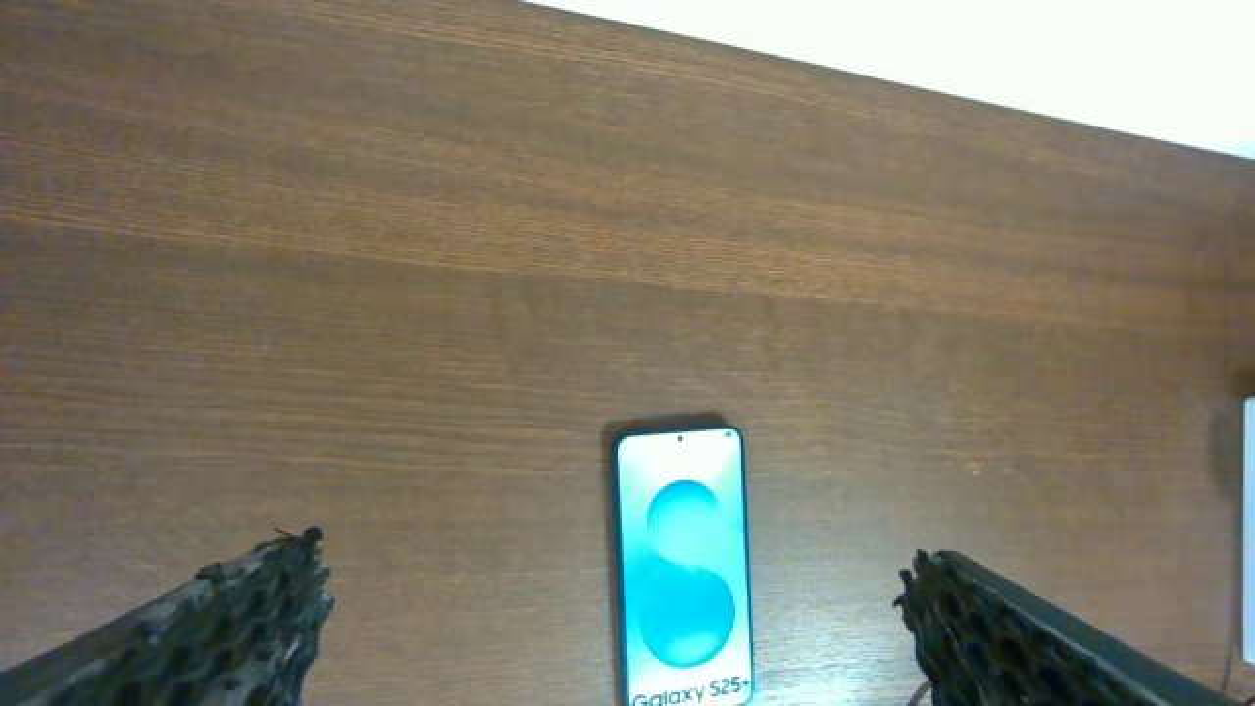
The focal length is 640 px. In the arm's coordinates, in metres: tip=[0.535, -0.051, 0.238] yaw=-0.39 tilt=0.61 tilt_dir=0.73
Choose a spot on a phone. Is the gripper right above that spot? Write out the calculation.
Phone: pixel (683, 569)
Where the gripper would land: (486, 454)
Gap right in the image ≈ 0.106 m
Gap up in the image ≈ -0.063 m
Image right, in the arm's axes = (cos(yaw), sin(yaw)) = (cos(-0.39), sin(-0.39)) = (0.925, -0.380)
Image up, in the arm's axes = (-sin(yaw), cos(yaw)) = (0.380, 0.925)
Move = gap right × image right + gap up × image up = 0.106 × (0.925, -0.380) + (-0.063) × (0.380, 0.925) = (0.074, -0.099) m
Target = tip + move = (0.535, -0.051) + (0.074, -0.099) = (0.609, -0.150) m
Distance to move = √(0.074² + (-0.099)²) = 0.124 m
Lined up (within 0.02 m)? 0.124 ≥ 0.02, so no
